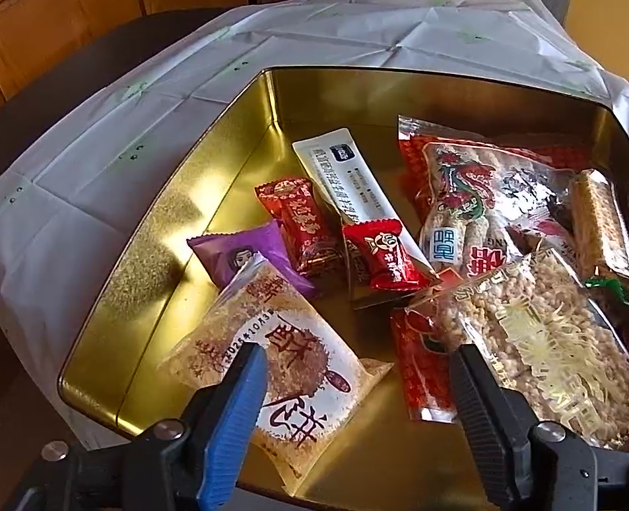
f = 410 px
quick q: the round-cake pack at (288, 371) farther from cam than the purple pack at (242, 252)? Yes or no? no
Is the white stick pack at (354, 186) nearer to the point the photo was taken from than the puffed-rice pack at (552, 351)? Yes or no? no
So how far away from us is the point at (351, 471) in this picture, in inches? 6.2 inches, roughly.
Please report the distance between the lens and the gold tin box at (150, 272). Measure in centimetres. It's roughly 20.7 centimetres from the lens.
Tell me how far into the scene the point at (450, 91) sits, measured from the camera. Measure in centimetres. Its depth is about 26.9 centimetres.
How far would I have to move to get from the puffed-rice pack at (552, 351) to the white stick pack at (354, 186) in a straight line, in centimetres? Around 15.0 centimetres, point to point.
